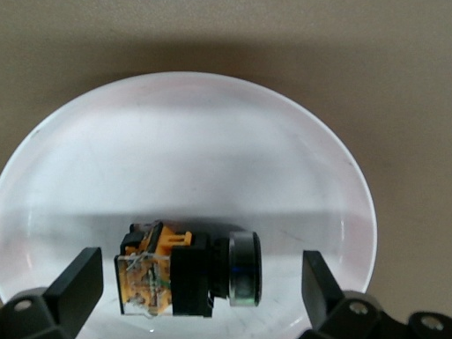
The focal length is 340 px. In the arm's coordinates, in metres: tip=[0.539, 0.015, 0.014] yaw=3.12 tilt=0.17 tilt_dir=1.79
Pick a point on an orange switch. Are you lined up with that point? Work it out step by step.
Orange switch: pixel (156, 275)
Going straight down, the gripper lands at: (205, 258)
Error right in the picture ~ -0.022 m
Error up in the picture ~ -0.001 m
Picture right, in the arm's axes = (cos(yaw), sin(yaw)) = (cos(3.12), sin(3.12)) = (-1.000, 0.022)
Picture up, in the arm's axes = (-sin(yaw), cos(yaw)) = (-0.022, -1.000)
Move = error right * picture right + error up * picture up = -0.022 * (-1.000, 0.022) + (-0.001) * (-0.022, -1.000) = (0.022, 0.001) m
New position = tip + move = (0.539, 0.015) + (0.022, 0.001) = (0.561, 0.016) m
Length of the move = sqrt(0.022**2 + 0.001**2) = 0.022 m
Lined up (within 0.02 m)? 0.022 >= 0.02, so no
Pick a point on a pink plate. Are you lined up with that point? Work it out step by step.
Pink plate: pixel (182, 143)
Going straight down, the gripper lands at: (205, 258)
Error right in the picture ~ -0.009 m
Error up in the picture ~ 0.054 m
Picture right, in the arm's axes = (cos(yaw), sin(yaw)) = (cos(3.12), sin(3.12)) = (-1.000, 0.022)
Picture up, in the arm's axes = (-sin(yaw), cos(yaw)) = (-0.022, -1.000)
Move = error right * picture right + error up * picture up = -0.009 * (-1.000, 0.022) + 0.054 * (-0.022, -1.000) = (0.008, -0.054) m
New position = tip + move = (0.539, 0.015) + (0.008, -0.054) = (0.547, -0.039) m
Length of the move = sqrt(0.008**2 + (-0.054)**2) = 0.055 m
Lined up (within 0.02 m)? 0.055 >= 0.02, so no
